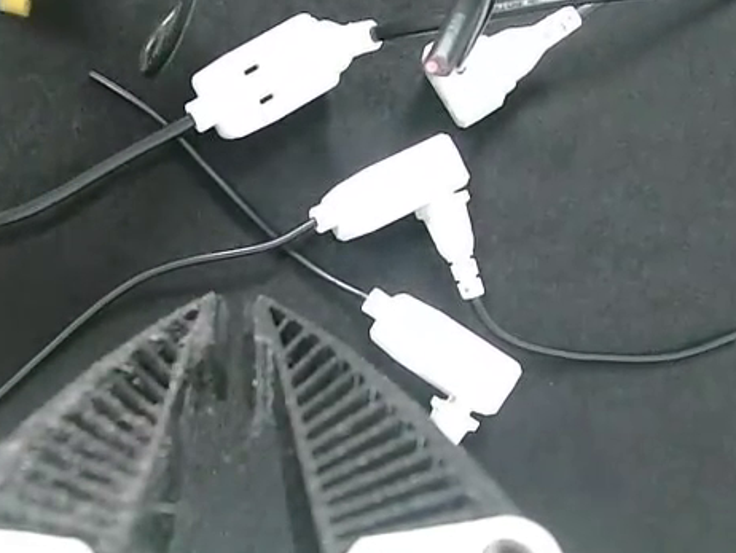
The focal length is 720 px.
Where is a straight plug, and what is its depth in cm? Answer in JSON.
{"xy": [443, 352], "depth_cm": 25.0}
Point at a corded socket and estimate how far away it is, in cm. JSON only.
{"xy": [281, 75], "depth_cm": 26.1}
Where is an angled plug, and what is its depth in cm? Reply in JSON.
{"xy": [394, 185], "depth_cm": 26.2}
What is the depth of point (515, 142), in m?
0.297
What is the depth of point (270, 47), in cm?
26.4
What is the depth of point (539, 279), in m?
0.286
